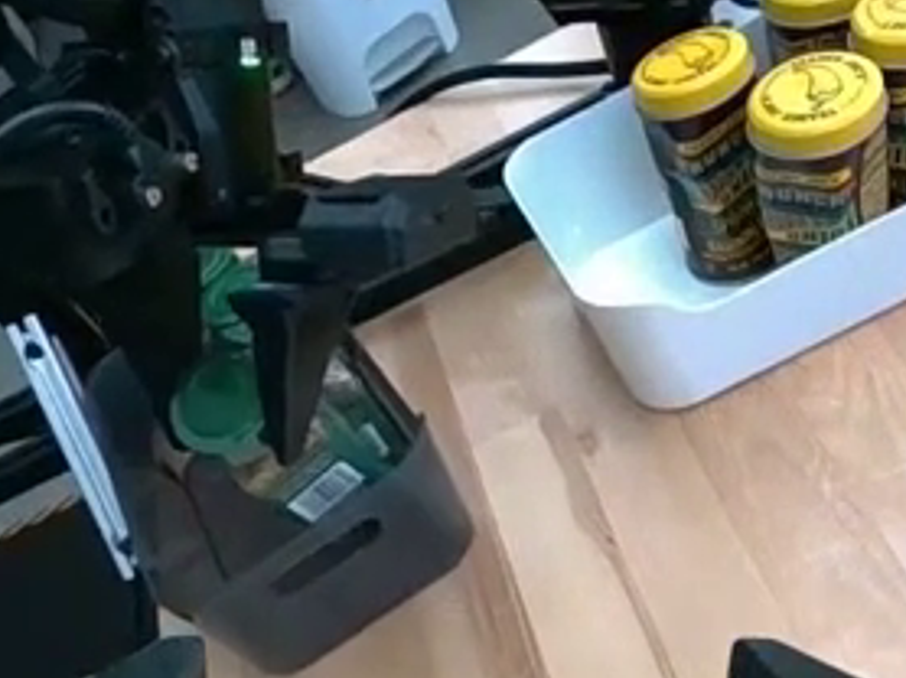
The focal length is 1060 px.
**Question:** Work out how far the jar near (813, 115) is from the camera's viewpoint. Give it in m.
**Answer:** 0.393 m.

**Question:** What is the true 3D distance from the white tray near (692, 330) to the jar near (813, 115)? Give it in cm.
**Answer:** 9.3 cm.

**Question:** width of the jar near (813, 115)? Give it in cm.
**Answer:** 4.9 cm.

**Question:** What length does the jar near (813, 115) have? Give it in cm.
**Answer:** 7.2 cm.

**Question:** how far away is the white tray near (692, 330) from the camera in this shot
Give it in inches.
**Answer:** 17.4 in.

